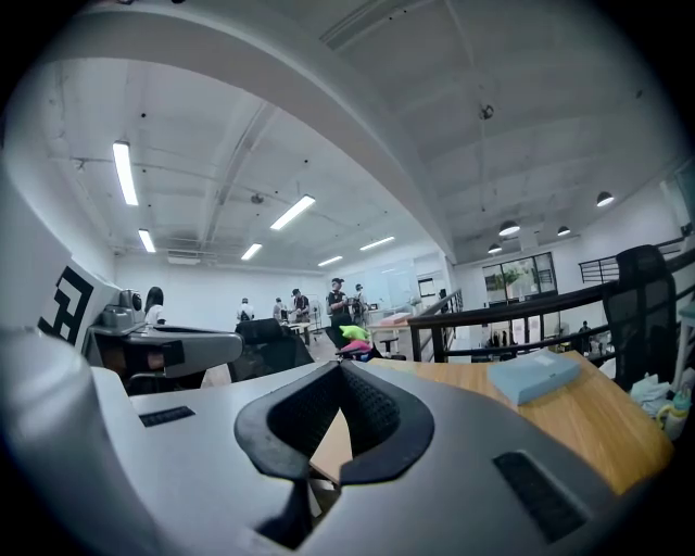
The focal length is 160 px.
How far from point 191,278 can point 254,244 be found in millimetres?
2530

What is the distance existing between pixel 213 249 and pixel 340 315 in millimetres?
4962

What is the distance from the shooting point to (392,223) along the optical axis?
5.54 m

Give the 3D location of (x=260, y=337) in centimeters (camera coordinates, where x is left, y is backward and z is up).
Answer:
(62.9, -111.7, -43.2)

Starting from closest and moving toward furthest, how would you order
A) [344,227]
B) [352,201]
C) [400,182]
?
[400,182]
[352,201]
[344,227]

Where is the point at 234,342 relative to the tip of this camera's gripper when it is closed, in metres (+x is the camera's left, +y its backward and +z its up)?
(0.099, -0.029, -0.008)

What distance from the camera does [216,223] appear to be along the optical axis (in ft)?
11.05

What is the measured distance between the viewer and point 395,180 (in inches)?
52.97

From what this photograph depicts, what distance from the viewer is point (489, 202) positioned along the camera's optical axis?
3.82m

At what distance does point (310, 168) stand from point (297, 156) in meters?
0.39

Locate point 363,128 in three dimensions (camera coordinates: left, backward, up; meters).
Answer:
(-0.119, -0.809, 0.941)

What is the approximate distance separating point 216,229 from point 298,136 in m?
3.26

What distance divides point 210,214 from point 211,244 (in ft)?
6.61

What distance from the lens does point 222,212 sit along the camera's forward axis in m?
3.04

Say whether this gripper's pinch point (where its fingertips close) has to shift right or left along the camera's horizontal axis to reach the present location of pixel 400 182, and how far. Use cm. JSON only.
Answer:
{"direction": "right", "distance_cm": 53.5}

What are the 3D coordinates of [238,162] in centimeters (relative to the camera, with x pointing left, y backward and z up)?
(165.2, -198.3, 183.3)

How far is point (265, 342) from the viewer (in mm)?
1125

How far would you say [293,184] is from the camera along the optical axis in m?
3.10

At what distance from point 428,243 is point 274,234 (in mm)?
5279

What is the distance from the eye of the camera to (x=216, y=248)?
14.816ft

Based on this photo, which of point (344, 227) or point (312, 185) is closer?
point (312, 185)

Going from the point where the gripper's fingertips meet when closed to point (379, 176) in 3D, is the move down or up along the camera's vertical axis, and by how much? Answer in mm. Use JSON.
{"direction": "up", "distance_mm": 945}

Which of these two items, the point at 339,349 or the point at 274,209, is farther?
the point at 274,209

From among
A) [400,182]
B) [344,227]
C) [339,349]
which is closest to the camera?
[400,182]

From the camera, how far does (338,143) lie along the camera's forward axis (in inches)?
35.51

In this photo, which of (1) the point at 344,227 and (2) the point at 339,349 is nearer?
(2) the point at 339,349

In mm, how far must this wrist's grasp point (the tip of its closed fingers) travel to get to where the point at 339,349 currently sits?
1863
